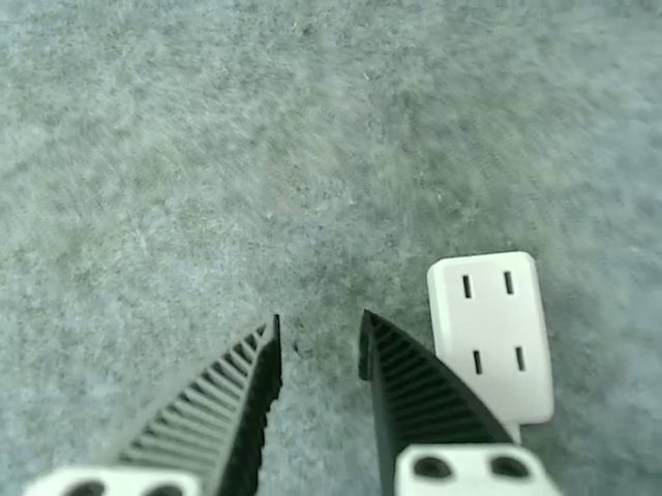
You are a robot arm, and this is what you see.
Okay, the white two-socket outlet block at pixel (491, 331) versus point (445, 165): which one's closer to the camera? the white two-socket outlet block at pixel (491, 331)
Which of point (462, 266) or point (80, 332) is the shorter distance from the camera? point (462, 266)
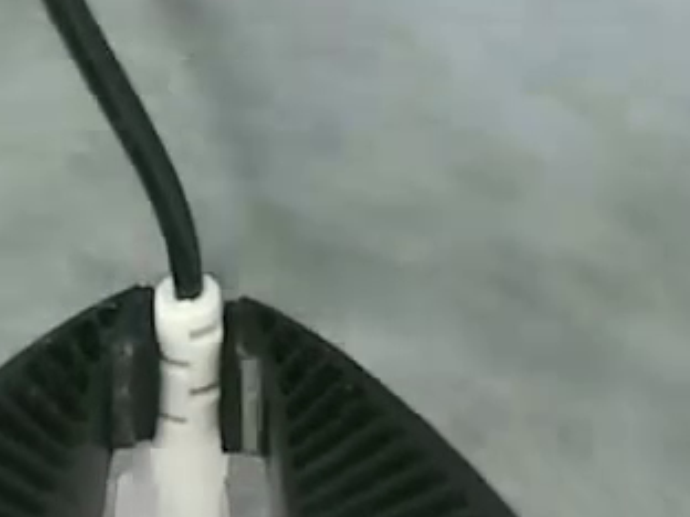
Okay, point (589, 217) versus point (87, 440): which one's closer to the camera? point (87, 440)
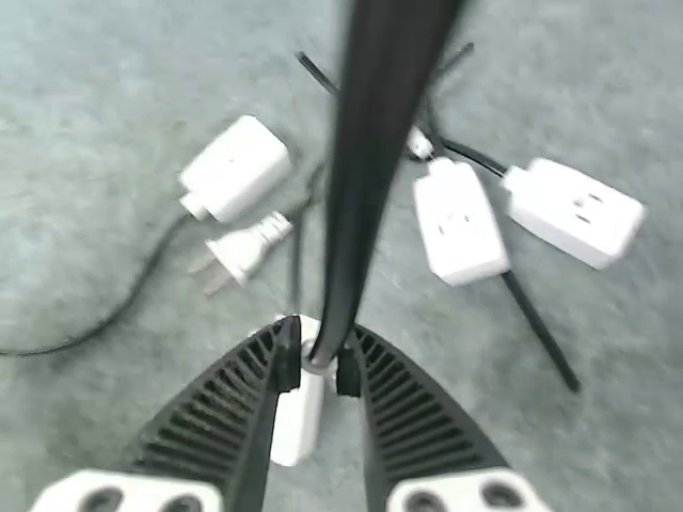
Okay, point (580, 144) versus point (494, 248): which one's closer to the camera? point (494, 248)
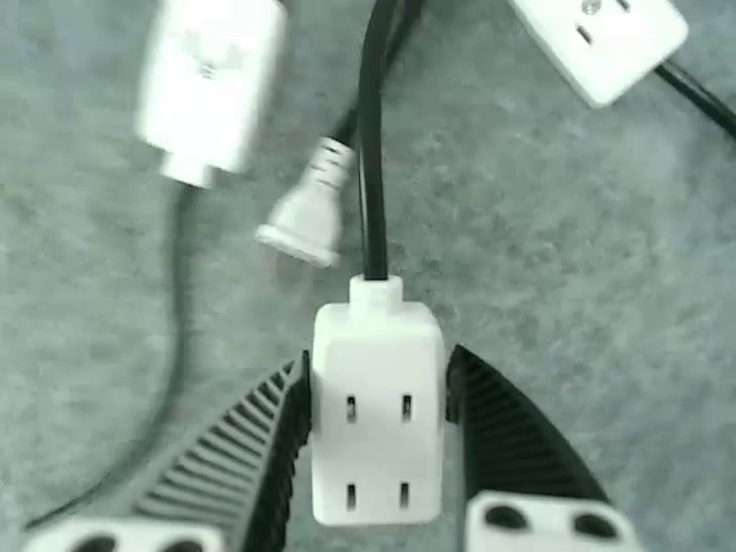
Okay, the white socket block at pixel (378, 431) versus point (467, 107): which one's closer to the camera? the white socket block at pixel (378, 431)
